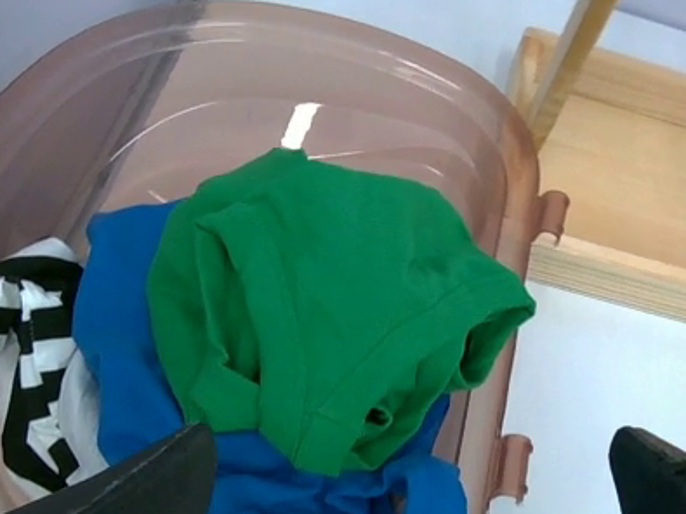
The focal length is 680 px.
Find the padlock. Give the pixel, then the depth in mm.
The camera can't see the padlock from here.
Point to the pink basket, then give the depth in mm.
column 393, row 72, 510 millimeters
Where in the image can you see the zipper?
This photo doesn't show any zipper.
